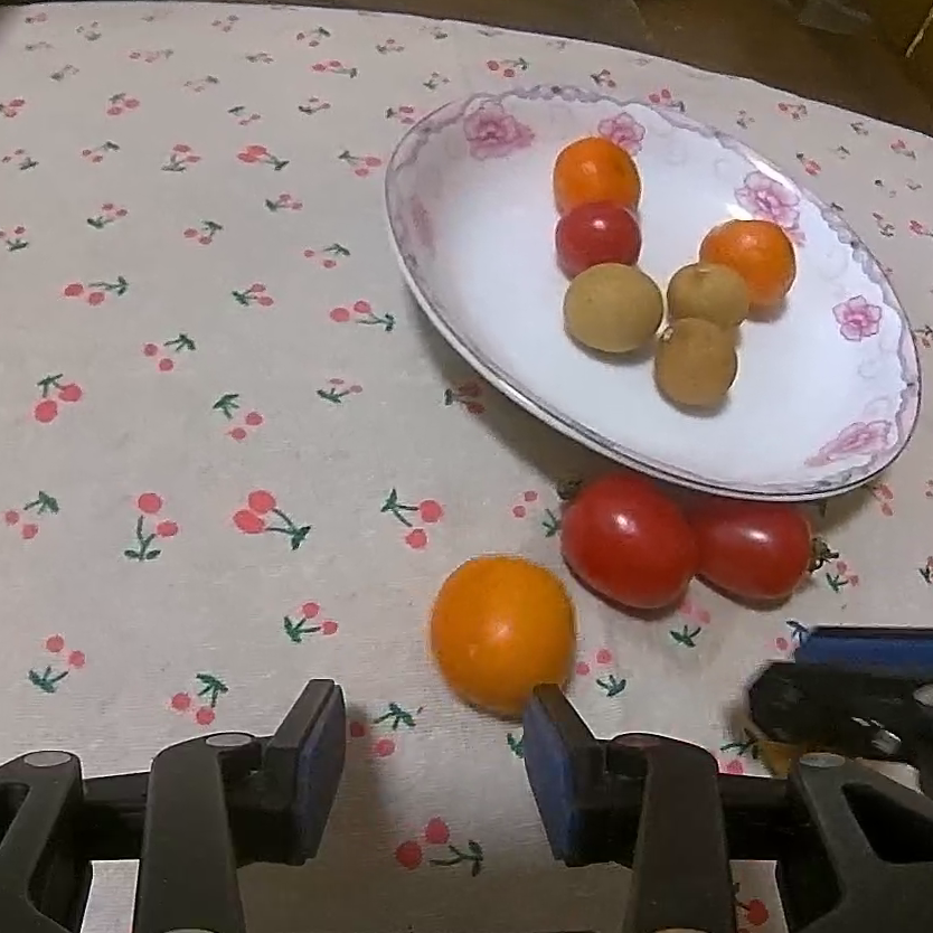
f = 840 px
width of the orange fruit at (x=500, y=621) less than 5.8 cm?
Answer: yes
The white flowered plate at (x=823, y=404) is staying where it is; to get the orange fruit at (x=500, y=621) there, must it go farther from the camera or closer to it?
Answer: farther
To place the cherry-print cloth at (x=91, y=434) at the red tomato at (x=624, y=535), which direction across the image would it travel, left or right?
Answer: right
